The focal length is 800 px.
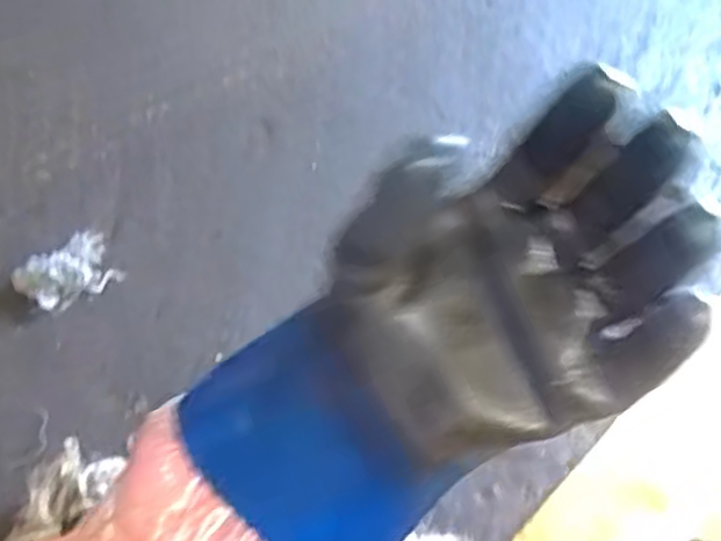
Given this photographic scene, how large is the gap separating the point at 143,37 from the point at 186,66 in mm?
112

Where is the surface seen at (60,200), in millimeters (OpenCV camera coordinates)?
(-452, -108, 1246)

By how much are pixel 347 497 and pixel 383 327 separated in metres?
0.08

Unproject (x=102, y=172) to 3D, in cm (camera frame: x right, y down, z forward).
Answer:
(-40.2, -15.5, 127.9)

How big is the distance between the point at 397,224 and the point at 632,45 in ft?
5.20

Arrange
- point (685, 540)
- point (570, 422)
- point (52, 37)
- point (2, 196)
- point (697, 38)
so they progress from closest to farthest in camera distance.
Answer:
point (570, 422)
point (685, 540)
point (2, 196)
point (52, 37)
point (697, 38)

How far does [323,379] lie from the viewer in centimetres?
31.9

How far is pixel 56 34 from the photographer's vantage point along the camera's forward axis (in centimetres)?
151.1

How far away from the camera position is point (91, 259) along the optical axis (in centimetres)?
114.4

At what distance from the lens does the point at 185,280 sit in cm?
117.8

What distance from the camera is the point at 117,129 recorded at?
134.5 cm

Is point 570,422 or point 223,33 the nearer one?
point 570,422

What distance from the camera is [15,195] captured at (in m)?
1.24

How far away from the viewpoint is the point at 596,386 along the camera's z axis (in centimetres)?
28.3

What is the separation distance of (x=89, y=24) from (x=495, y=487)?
1136 mm

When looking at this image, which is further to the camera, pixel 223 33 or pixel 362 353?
pixel 223 33

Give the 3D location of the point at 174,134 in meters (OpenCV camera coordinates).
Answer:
(-0.316, -0.234, 1.385)

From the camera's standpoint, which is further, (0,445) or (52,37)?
(52,37)

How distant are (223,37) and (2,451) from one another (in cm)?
91.0

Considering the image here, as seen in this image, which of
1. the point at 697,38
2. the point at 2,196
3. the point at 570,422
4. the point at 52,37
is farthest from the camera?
the point at 697,38

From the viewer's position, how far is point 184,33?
5.143 feet

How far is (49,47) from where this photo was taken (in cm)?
149.6

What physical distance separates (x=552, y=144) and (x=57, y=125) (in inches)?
48.92
